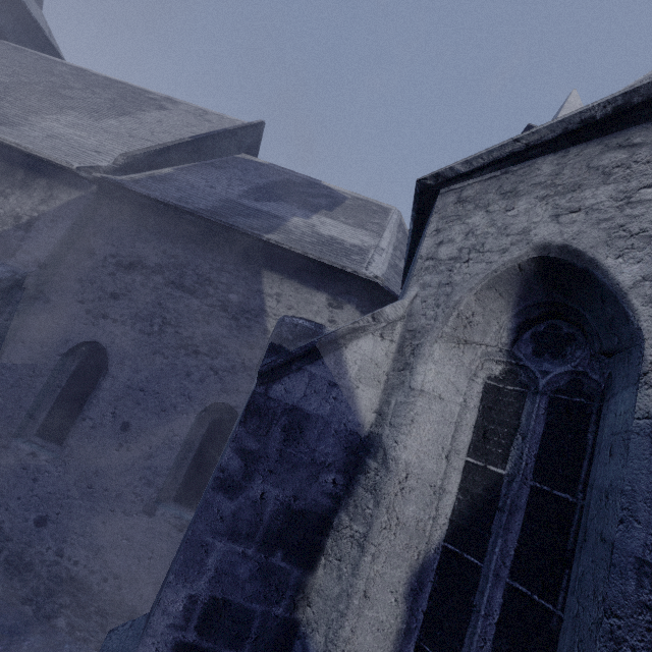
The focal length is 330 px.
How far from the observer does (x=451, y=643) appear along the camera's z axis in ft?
7.21

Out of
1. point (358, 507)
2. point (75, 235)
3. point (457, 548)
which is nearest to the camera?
point (457, 548)

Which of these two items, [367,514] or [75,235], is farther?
[75,235]

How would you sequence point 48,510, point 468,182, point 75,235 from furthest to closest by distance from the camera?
point 75,235 → point 48,510 → point 468,182

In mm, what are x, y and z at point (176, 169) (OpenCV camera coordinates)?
(-3945, -4134, 8617)

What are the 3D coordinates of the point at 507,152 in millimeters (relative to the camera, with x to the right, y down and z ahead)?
(1740, -1662, 3119)

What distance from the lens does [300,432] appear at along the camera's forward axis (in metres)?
2.89

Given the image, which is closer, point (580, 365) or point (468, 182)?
point (580, 365)

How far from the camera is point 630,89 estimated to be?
2383 millimetres

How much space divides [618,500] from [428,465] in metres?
1.20

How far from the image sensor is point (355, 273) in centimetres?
595

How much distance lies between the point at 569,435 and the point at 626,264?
1199 millimetres

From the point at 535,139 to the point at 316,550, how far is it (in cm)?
409

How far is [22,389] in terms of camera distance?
6.09m

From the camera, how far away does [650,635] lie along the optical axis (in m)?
1.38

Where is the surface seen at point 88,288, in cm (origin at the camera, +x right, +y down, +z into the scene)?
(-481, -75, 660)

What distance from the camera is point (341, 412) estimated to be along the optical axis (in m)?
2.98

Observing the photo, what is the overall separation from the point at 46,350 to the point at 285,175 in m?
8.28

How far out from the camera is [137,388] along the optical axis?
611 cm

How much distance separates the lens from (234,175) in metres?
9.49

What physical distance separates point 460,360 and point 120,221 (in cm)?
739

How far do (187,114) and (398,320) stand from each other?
12263mm

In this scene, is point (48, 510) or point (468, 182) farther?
point (48, 510)
